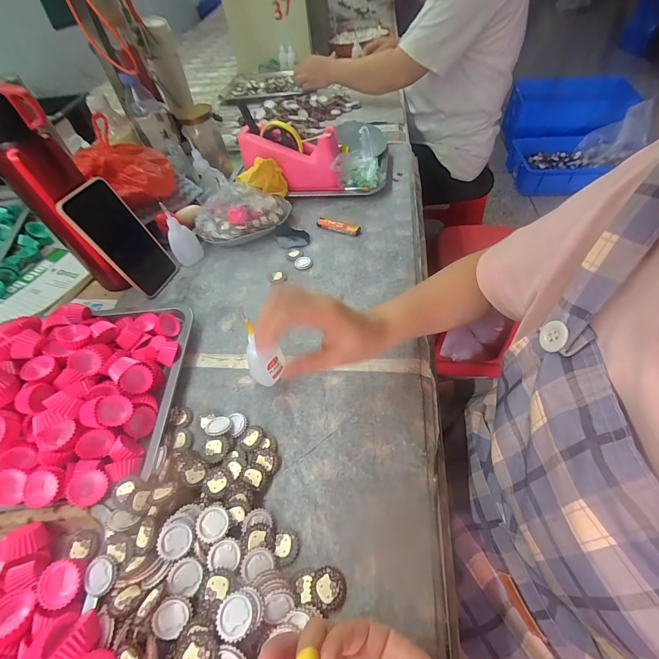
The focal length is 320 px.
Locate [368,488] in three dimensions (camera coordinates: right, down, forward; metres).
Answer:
(0.038, 0.155, 0.311)

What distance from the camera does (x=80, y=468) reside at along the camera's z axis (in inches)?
12.77

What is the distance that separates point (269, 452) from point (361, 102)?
3.085ft

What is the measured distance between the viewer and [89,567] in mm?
270

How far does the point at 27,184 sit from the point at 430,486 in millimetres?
576

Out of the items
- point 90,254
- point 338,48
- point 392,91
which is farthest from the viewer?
point 338,48

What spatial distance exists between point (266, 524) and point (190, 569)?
0.07m

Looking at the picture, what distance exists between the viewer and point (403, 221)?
55.3 cm

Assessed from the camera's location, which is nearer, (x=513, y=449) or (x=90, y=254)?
(x=513, y=449)

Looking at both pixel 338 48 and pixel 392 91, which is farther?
pixel 338 48

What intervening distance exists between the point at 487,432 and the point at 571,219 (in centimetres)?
23.5

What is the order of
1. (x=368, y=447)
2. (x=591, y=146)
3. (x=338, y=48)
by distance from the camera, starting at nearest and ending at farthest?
(x=368, y=447)
(x=338, y=48)
(x=591, y=146)

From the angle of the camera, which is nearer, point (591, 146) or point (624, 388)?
point (624, 388)

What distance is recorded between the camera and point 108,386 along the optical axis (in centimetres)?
35.4

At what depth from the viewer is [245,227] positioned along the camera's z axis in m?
0.54

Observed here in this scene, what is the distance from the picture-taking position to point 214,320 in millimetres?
465

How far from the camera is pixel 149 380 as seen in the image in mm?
374

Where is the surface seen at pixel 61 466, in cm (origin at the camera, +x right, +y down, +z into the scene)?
(-27.2, 14.0, 32.5)

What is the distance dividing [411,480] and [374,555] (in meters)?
0.07

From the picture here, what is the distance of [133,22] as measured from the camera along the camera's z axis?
64.2 cm

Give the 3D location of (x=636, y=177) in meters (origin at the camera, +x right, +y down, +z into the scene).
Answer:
(0.196, -0.097, 0.205)

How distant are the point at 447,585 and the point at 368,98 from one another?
1.04 metres

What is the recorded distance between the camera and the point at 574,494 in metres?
0.21
